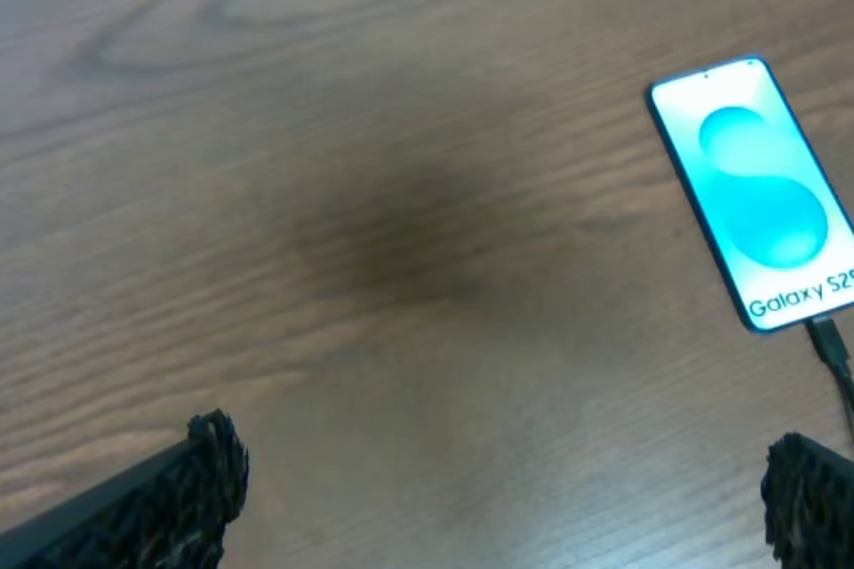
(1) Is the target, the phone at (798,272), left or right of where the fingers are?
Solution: right
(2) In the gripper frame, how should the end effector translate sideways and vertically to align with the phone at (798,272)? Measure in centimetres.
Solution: right: 15.6 and down: 5.7
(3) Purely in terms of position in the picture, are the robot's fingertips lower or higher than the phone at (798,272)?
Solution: lower
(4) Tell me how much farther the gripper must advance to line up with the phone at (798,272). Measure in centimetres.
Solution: 19.2
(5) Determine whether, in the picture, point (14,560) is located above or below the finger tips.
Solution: below
